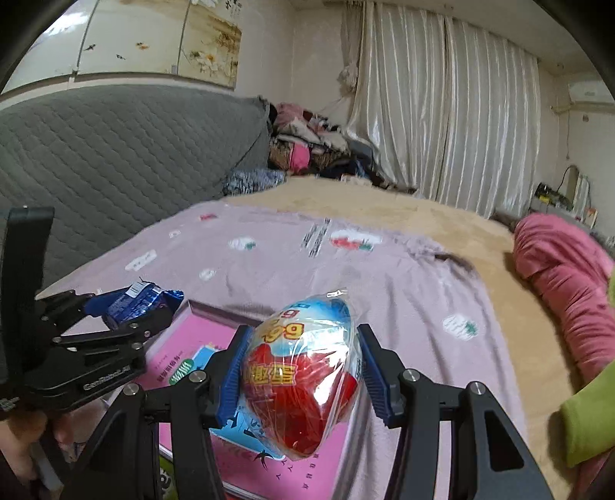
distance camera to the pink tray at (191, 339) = 32.4 cm
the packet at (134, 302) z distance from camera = 16.6 cm
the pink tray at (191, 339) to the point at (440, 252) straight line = 62.2 cm
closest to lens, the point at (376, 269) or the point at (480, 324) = The point at (480, 324)
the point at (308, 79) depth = 196.3 cm
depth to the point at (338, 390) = 7.4 cm
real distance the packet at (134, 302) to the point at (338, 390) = 18.6 cm
